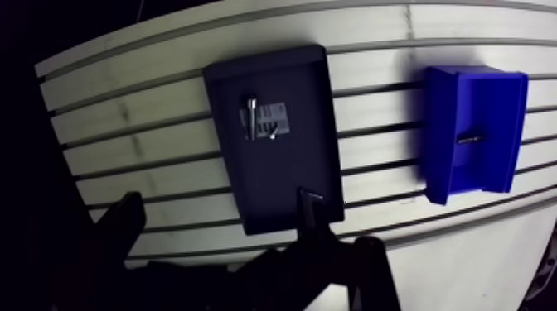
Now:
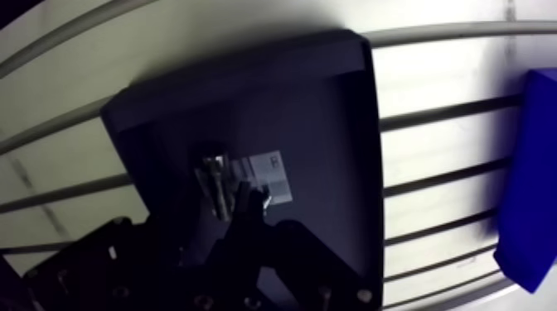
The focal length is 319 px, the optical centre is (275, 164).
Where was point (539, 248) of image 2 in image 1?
[443, 172]
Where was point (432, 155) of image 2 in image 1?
[367, 113]
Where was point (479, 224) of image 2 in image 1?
[410, 169]
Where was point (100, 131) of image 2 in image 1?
[187, 87]
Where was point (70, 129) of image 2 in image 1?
[169, 84]
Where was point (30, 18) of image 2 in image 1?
[157, 21]
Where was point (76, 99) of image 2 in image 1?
[178, 68]
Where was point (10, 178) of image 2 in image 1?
[111, 115]
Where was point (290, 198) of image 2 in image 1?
[288, 131]
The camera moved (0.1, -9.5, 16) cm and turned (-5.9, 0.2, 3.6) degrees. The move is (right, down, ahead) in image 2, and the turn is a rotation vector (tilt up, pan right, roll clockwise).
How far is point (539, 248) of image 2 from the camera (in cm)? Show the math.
Same point in image 1: (443, 172)
Lens distortion: too large to triangulate
Estimated depth ≈ 16.0 cm
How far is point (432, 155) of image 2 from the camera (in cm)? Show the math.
Same point in image 1: (367, 113)
Lens distortion: too large to triangulate
Estimated depth ≈ 18.5 cm
